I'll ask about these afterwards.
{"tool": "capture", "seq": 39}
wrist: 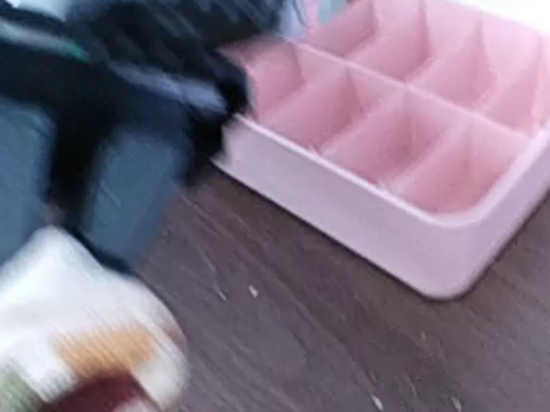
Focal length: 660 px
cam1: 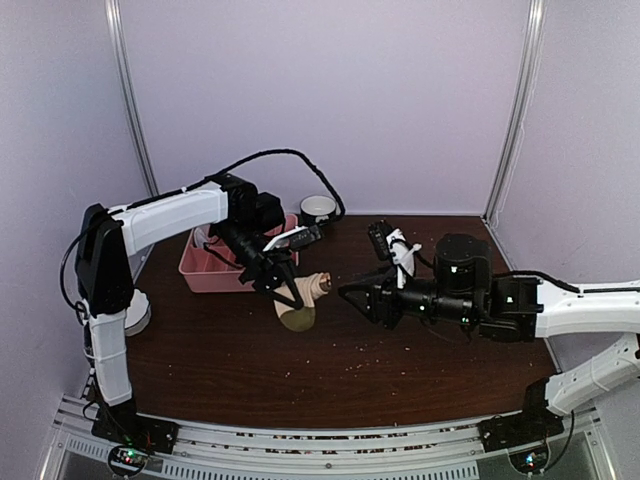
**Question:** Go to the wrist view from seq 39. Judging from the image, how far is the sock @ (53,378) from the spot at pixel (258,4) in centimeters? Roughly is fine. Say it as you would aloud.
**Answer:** seven centimetres

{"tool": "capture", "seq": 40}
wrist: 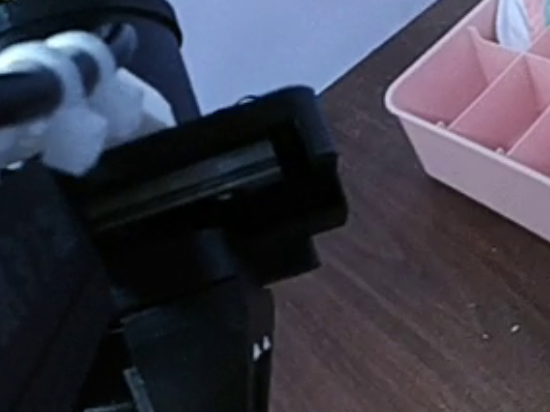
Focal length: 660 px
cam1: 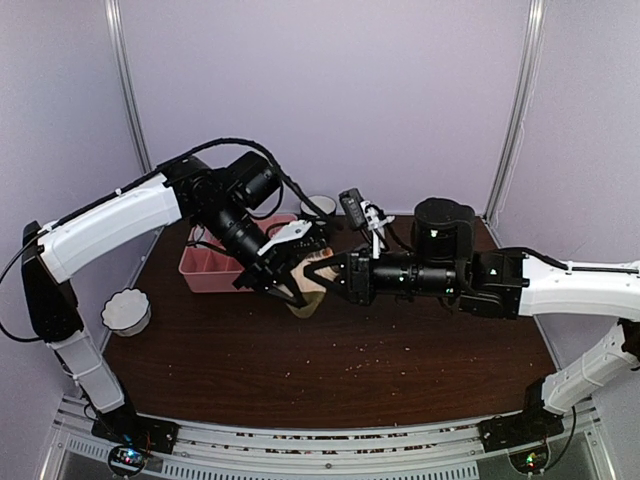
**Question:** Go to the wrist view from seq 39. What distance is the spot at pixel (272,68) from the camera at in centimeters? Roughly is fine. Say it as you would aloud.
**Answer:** fifty-five centimetres

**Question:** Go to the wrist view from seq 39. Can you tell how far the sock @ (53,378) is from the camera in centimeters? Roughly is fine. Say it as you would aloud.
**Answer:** ten centimetres

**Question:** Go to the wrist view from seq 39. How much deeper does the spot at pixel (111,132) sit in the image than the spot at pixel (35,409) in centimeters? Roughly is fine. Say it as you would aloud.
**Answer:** six centimetres

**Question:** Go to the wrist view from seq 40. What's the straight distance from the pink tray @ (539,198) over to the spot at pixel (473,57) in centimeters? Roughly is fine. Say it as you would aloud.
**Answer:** eighteen centimetres

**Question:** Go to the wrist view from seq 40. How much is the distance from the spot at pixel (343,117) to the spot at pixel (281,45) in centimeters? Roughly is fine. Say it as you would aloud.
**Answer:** thirteen centimetres

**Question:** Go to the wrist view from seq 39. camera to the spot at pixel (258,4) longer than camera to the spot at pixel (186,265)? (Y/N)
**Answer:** N

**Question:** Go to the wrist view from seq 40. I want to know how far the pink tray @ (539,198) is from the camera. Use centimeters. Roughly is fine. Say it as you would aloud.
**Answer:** forty-two centimetres

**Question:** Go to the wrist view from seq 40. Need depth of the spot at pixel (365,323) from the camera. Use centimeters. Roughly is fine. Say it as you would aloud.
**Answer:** forty-nine centimetres

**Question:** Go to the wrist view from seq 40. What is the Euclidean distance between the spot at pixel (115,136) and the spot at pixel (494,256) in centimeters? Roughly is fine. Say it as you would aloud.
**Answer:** forty-one centimetres

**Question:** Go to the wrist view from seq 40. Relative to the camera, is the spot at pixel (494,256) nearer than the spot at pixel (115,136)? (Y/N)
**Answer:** N

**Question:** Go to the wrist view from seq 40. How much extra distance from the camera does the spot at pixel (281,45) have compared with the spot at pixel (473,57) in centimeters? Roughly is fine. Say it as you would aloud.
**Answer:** nineteen centimetres

